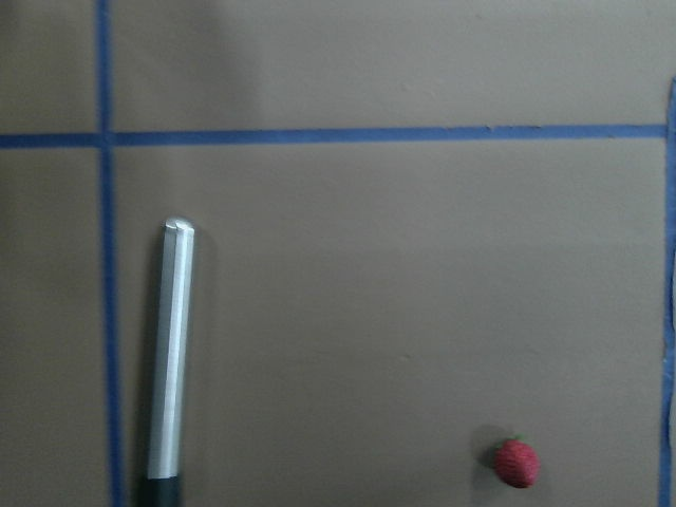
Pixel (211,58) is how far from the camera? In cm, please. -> It's 33.3cm away.
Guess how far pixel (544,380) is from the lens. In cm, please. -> About 35.6cm.
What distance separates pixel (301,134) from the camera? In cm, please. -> Pixel (301,134) sits about 33.9cm away.
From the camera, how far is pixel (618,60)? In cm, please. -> Roughly 34.8cm from the viewpoint.
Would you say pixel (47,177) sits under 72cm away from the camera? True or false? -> True.
